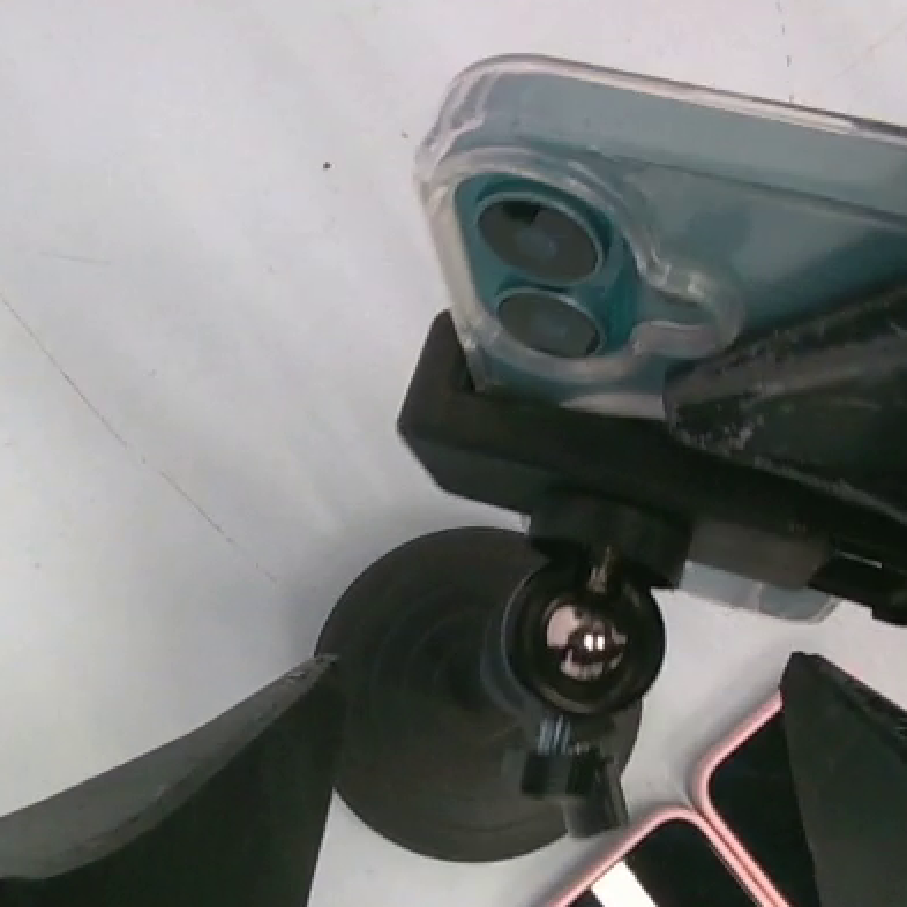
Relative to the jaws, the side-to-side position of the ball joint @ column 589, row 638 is 0.004 m right.
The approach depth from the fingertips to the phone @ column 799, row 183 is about 0.006 m.
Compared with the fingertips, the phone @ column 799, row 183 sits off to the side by 0.025 m right.
